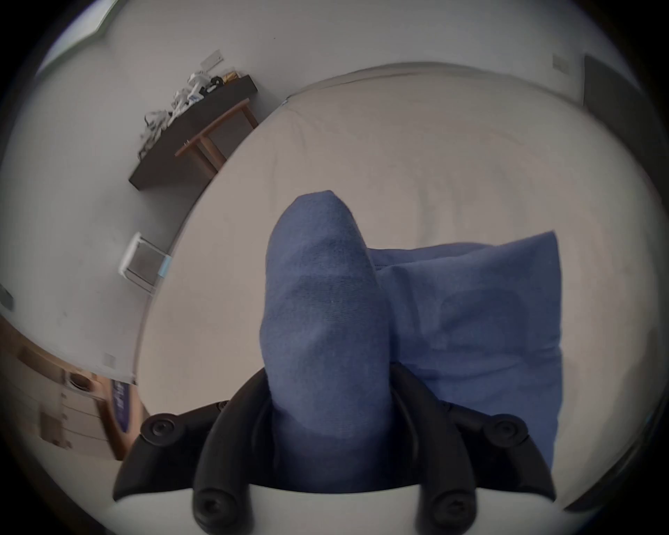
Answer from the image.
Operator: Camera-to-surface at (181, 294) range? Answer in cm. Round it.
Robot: 26
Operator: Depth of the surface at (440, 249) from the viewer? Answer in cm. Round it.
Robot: 17
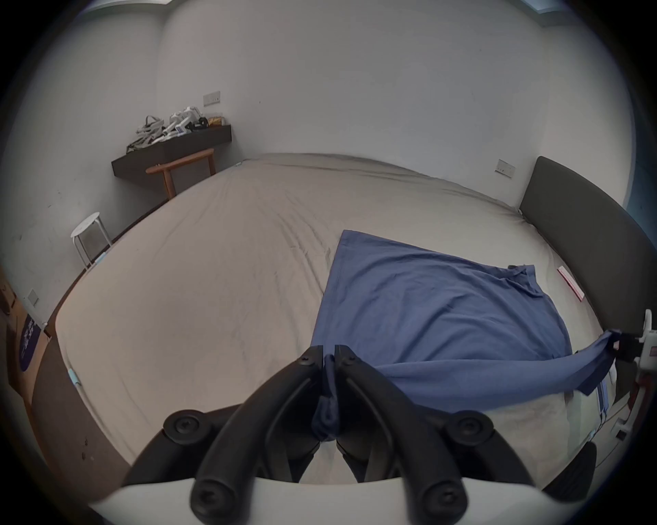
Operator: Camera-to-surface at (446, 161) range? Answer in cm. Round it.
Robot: 101
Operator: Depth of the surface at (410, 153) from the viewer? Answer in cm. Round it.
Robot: 105
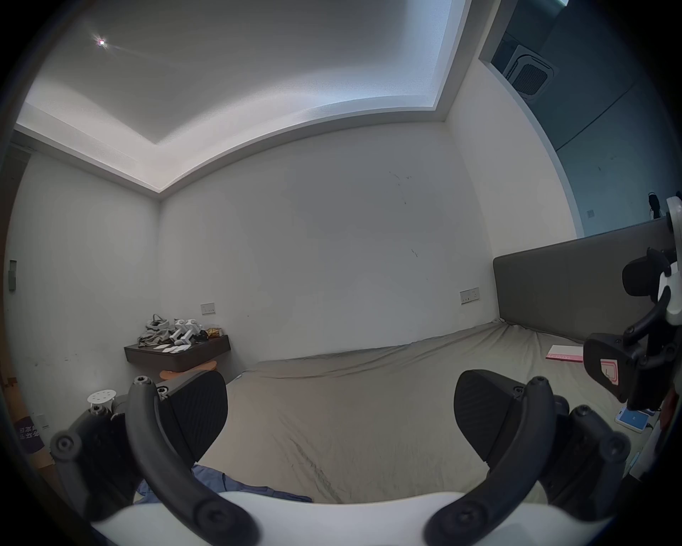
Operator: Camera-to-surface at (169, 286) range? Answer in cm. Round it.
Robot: 164
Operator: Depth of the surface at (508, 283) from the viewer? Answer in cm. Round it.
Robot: 112
